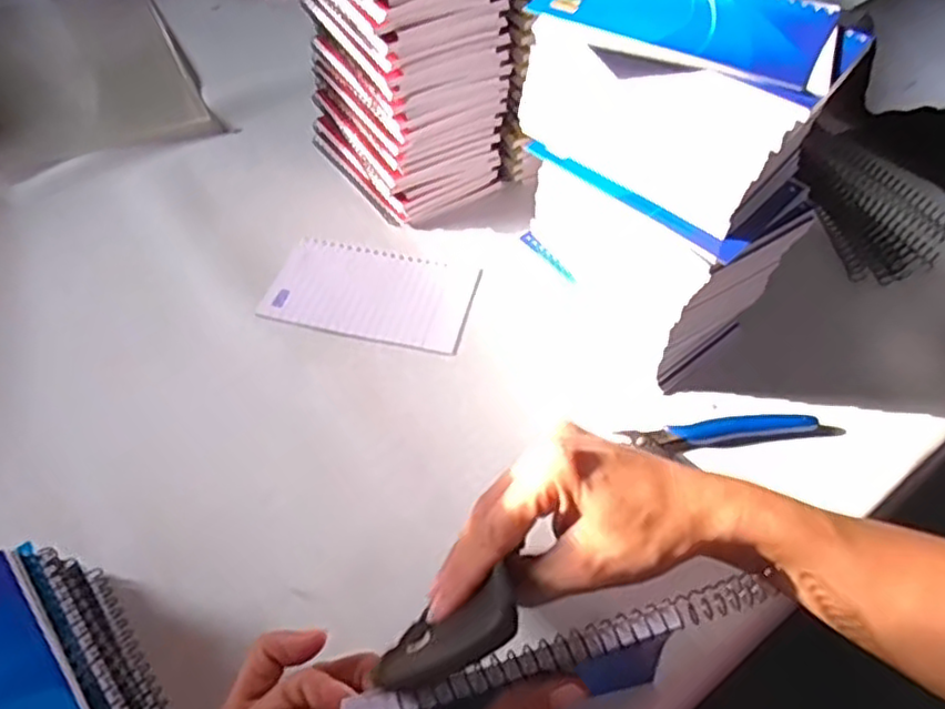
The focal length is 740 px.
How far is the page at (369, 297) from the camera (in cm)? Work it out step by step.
Endpoints: (276, 275), (470, 311)
Real size ≈ 13.4 cm
Apparent size = √((470 − 276)² + (311 − 275)²) = 197 px
Depth = focal length × real size / apparent size = 740 × 13.4 / 197 = 50.3 cm
